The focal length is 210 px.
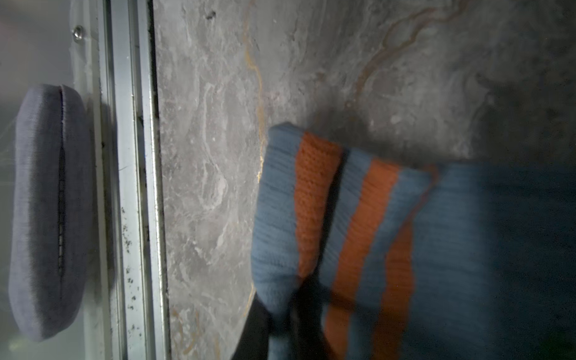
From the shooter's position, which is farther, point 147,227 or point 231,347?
point 147,227

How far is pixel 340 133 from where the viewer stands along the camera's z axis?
0.094 metres

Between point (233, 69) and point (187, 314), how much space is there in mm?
138

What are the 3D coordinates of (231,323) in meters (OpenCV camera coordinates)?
(-0.031, 0.074, 0.116)

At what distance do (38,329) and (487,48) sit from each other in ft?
0.857

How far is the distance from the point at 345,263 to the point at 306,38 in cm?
9.4

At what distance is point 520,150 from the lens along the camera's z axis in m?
0.074

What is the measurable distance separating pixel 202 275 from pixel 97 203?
10.1 centimetres

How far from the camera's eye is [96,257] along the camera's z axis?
0.493 feet

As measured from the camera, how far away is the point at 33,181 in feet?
0.380

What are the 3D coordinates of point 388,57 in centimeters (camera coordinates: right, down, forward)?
(4.1, -4.7, 8.7)

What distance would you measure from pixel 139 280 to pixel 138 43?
154 millimetres

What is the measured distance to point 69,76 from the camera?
16.2 cm

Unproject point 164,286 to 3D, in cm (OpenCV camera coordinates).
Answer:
(-8.1, 6.5, 13.6)

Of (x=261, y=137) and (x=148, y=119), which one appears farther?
(x=148, y=119)

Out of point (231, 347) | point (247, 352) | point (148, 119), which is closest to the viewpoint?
point (247, 352)

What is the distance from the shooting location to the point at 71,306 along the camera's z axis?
0.434ft

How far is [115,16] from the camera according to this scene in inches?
5.82

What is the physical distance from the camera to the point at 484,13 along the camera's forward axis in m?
0.076

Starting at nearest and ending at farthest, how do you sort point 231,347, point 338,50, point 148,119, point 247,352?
point 247,352 → point 338,50 → point 231,347 → point 148,119

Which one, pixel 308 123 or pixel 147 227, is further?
pixel 147 227

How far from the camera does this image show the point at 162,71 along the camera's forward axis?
133mm

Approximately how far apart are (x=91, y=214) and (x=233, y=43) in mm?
147
